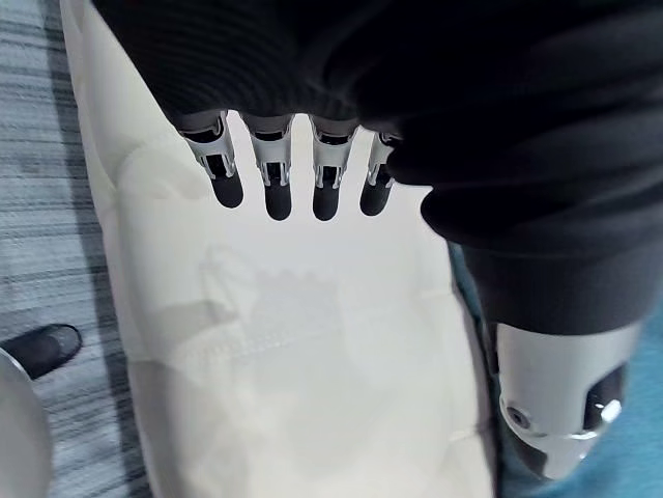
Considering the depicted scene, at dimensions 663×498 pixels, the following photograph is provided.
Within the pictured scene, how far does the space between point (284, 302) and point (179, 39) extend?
225 mm

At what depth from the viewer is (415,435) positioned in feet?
1.099

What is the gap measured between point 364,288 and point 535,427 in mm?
248

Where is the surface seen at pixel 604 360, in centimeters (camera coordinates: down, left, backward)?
(2.2, -5.6, -6.7)

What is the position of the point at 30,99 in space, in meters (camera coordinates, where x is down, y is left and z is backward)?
(-0.281, 0.545, -0.547)

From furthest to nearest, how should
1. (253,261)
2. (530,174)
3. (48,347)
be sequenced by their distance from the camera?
(48,347), (253,261), (530,174)

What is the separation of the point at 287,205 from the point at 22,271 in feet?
1.937

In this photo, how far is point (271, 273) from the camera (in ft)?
0.886

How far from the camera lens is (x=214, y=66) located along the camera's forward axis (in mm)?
70

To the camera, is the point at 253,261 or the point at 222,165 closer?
the point at 222,165

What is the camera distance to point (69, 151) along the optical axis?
0.567m

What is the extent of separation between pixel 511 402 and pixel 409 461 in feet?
0.961

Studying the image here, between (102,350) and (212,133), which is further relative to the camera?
(102,350)

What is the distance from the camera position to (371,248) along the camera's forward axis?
13.71 inches

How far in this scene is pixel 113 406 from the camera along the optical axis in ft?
1.786

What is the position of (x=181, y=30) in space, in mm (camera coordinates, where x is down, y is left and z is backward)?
(-44, 31, -61)

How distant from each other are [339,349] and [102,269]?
508mm

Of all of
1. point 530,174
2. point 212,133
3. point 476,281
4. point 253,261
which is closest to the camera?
point 530,174

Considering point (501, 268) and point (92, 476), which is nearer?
point (501, 268)

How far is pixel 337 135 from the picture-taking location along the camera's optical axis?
0.123 metres

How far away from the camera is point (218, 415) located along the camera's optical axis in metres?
0.226

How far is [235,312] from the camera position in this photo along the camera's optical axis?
24.6 cm
